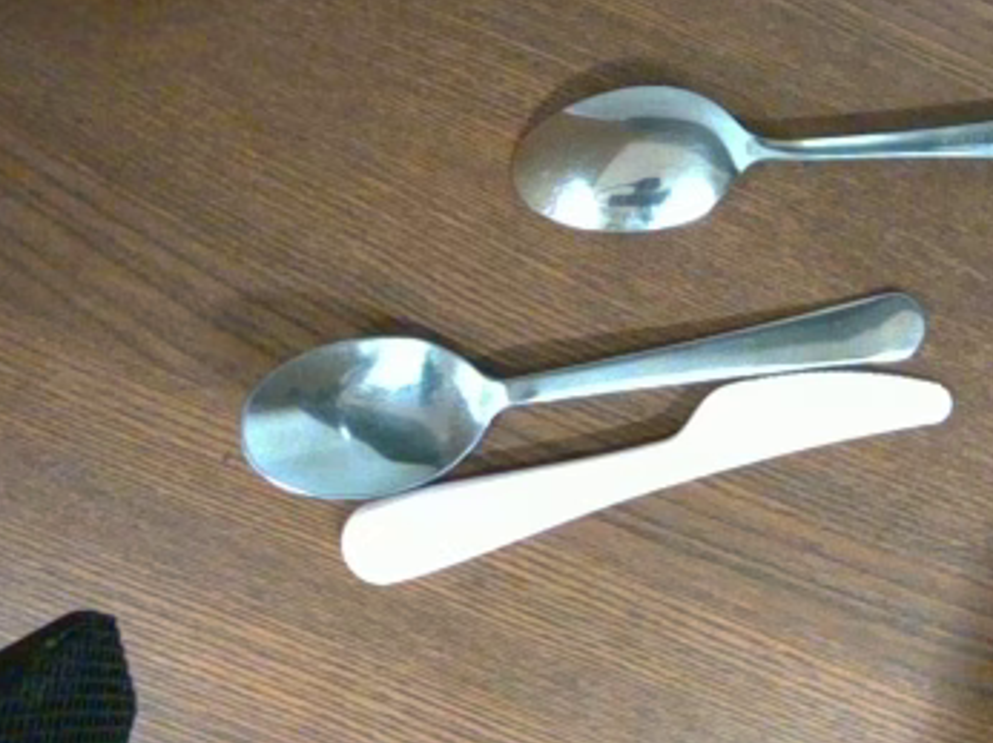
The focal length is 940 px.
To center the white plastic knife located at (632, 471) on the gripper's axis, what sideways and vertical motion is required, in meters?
It's 0.015 m right and 0.077 m down in the gripper's frame.
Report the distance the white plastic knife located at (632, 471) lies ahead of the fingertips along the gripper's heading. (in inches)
5.7 in more.
